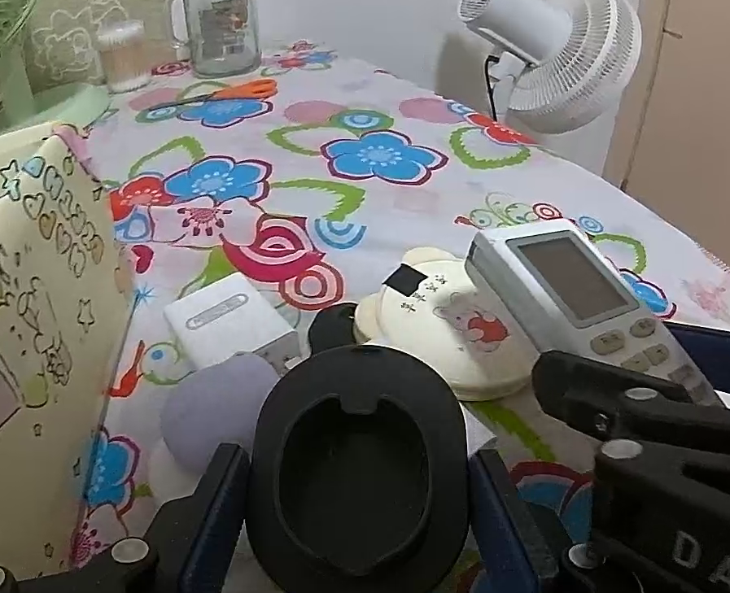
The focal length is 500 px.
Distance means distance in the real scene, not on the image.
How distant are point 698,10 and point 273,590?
125.8 centimetres

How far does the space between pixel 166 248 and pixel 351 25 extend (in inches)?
22.93

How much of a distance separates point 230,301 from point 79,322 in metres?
0.060

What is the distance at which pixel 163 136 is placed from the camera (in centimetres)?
37.4

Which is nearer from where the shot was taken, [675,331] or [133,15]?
[675,331]

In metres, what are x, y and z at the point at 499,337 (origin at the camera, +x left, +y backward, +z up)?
(-0.054, -0.196, -0.016)

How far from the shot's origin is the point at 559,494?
15.4 centimetres

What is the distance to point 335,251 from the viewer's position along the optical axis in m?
0.251

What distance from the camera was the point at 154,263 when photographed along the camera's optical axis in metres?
0.245

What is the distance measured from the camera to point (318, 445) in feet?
0.371

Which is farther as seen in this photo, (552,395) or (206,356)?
(206,356)

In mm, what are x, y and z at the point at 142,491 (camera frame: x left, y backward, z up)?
(79, -155, -68)

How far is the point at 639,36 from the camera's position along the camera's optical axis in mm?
582

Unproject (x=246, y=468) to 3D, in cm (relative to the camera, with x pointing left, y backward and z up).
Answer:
(2.8, -11.1, -4.0)

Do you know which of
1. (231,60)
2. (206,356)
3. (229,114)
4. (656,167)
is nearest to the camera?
(206,356)

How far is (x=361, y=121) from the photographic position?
379 mm

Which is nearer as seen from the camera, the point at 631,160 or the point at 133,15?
the point at 133,15

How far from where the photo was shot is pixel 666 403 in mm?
87

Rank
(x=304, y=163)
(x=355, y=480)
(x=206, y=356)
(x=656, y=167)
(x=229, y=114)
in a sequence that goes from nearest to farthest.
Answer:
(x=355, y=480), (x=206, y=356), (x=304, y=163), (x=229, y=114), (x=656, y=167)

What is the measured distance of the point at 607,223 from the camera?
10.96 inches

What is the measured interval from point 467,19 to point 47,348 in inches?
27.56

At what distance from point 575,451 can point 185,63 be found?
59.7 centimetres

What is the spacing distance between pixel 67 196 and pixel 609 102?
706 mm
